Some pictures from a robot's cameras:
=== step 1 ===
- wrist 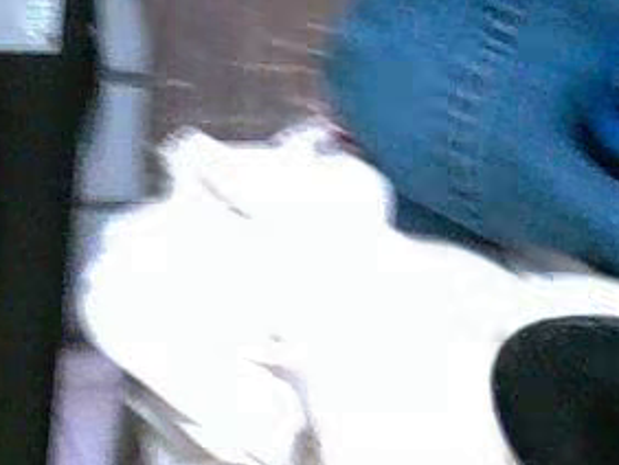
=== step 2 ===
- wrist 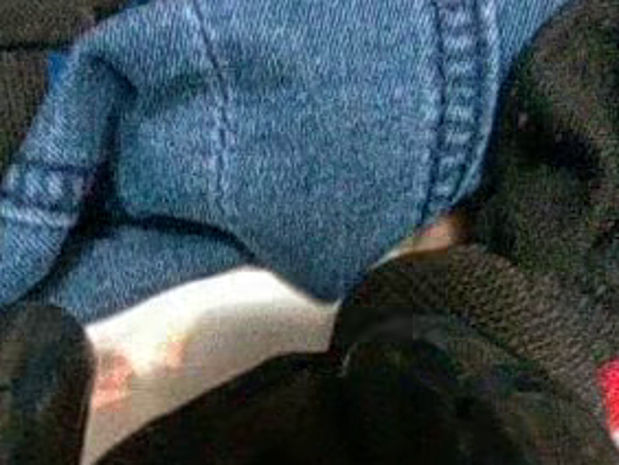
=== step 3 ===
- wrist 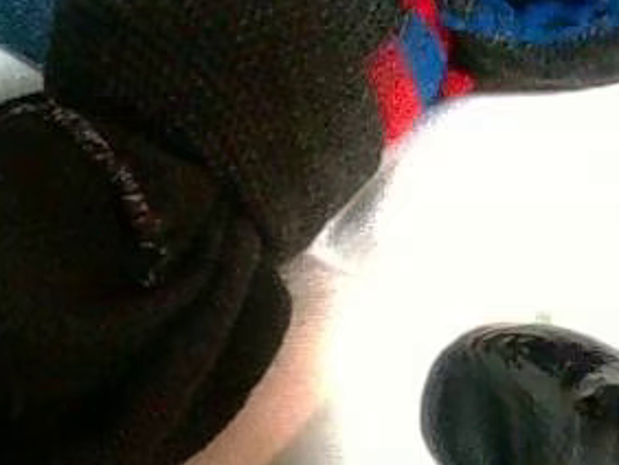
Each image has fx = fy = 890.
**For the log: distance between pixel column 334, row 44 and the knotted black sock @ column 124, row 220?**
0.028 m.

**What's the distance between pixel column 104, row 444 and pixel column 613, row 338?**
0.061 m.

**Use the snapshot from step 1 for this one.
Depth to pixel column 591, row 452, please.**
0.091 m.

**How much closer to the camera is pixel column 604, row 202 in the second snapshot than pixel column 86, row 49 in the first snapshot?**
0.406 m.

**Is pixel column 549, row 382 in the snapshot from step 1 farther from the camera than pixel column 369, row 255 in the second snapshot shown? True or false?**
False.

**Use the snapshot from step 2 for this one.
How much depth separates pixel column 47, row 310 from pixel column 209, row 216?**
0.038 m.

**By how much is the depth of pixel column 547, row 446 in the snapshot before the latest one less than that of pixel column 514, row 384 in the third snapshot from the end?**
0.034 m.

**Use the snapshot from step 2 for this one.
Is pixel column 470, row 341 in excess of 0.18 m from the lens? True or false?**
False.

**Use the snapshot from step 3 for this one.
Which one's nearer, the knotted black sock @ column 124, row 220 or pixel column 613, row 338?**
The knotted black sock @ column 124, row 220.

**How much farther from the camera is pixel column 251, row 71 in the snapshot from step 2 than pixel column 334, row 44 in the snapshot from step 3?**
0.031 m.

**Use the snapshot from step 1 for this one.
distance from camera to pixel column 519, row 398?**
0.104 m.

